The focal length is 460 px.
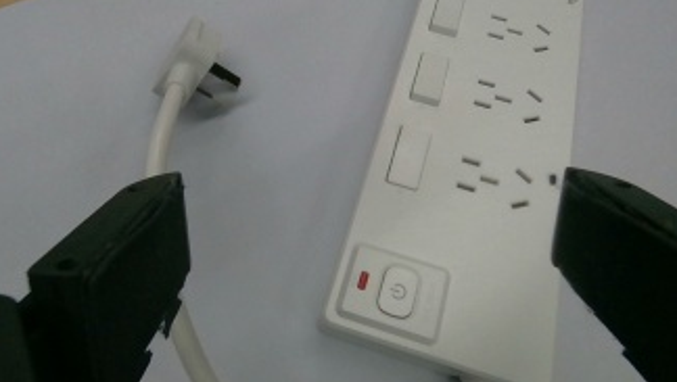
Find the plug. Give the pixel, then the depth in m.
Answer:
(197, 61), 0.198 m

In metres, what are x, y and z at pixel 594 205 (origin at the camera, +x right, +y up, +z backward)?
(0.047, -0.003, -0.085)

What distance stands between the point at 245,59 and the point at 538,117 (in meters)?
0.152

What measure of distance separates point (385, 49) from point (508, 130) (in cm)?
8.6

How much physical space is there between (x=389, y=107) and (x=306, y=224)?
0.217 feet

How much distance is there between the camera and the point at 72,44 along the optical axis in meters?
0.241

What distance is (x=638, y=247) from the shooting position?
0.077m

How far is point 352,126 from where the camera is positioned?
0.760 feet

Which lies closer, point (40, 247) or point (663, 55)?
point (40, 247)

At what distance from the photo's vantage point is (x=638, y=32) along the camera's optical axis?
27.0 cm

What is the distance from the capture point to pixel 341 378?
0.186 m

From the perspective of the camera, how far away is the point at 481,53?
0.737 feet

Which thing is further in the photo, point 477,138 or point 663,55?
point 663,55

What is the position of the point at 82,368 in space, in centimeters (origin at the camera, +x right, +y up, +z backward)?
(-3.7, -2.5, -6.5)

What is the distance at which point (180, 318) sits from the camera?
137mm

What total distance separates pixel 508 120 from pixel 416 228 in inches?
2.79

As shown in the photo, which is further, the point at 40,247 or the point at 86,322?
the point at 40,247

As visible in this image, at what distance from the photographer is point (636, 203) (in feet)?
0.262
